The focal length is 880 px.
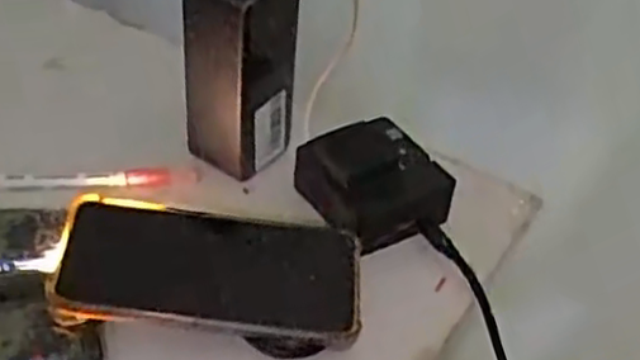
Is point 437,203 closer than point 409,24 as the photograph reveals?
Yes

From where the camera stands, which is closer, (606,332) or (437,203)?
(437,203)

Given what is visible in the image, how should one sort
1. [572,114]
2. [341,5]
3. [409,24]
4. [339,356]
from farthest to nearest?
[572,114] > [409,24] > [341,5] > [339,356]

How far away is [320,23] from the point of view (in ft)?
1.755

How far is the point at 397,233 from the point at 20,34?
430 millimetres

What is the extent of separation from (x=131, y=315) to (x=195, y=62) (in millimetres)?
157

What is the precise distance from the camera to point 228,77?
0.536 meters

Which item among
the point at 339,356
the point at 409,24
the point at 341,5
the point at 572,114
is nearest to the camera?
the point at 339,356

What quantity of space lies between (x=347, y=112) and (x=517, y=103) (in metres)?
0.153

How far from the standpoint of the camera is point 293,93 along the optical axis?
0.548 meters

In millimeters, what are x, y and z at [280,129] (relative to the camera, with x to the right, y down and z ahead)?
(-25, -31, 566)

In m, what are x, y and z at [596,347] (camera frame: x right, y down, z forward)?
(0.242, 0.148, 0.779)

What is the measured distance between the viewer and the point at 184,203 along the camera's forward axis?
56.3cm

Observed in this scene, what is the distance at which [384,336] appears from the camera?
1.579 ft

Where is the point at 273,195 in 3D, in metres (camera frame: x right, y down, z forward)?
(-0.031, 0.011, 0.578)

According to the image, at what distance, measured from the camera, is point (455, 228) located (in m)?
0.608

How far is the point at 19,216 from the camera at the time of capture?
0.511 metres

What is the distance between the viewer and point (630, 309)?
77.3cm

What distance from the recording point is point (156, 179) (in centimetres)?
55.9

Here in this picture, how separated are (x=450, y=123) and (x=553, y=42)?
0.095 m

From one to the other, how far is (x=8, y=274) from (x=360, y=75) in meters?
0.264

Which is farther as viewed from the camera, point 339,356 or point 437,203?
point 437,203

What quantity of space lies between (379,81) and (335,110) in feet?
0.122
